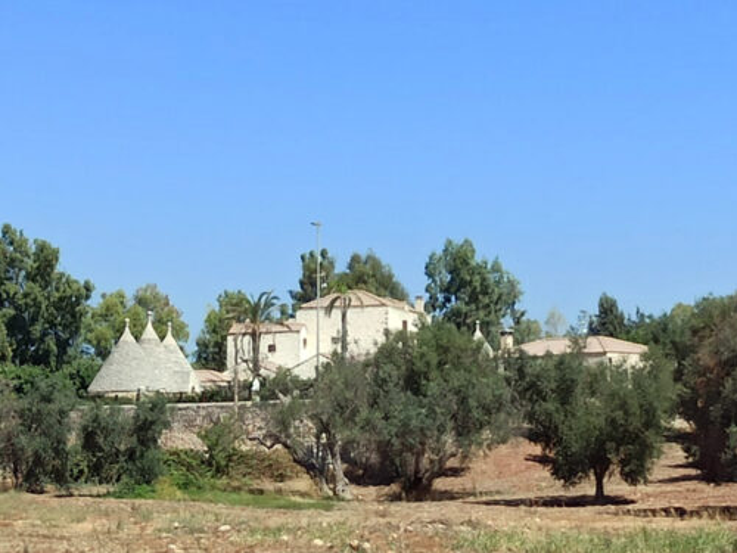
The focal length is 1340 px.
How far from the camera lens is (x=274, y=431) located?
1953 inches

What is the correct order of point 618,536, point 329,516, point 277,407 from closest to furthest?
point 618,536
point 329,516
point 277,407

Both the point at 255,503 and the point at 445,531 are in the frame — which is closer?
the point at 445,531

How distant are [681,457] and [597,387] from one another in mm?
14481

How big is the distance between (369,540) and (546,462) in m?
20.8

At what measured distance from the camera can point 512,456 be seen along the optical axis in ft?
194

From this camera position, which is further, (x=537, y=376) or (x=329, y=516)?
(x=537, y=376)

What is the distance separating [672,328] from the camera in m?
74.0

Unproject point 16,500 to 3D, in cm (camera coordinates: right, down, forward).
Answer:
(-1073, 684, 4106)

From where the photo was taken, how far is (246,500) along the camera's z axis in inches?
1712

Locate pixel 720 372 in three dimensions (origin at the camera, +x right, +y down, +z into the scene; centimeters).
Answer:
(1374, 374, 5239)

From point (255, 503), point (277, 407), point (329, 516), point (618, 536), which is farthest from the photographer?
point (277, 407)

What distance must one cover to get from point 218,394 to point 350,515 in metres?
36.9

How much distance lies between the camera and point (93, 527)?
3083 centimetres

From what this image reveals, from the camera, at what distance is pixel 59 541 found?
26.7 m

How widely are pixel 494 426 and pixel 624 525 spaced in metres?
17.7

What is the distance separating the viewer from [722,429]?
4840cm

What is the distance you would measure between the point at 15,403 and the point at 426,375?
15678mm

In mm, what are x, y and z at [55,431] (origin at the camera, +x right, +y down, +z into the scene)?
(-11518, 5692, 49439)

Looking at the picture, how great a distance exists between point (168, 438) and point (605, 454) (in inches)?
986

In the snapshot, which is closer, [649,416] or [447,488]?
[649,416]

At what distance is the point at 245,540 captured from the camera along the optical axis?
27.1 metres

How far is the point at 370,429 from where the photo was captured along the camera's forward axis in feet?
157
